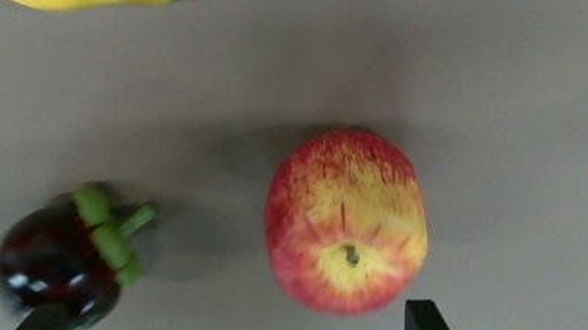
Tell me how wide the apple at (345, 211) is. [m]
0.065 m
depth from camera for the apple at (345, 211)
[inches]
8.5 in
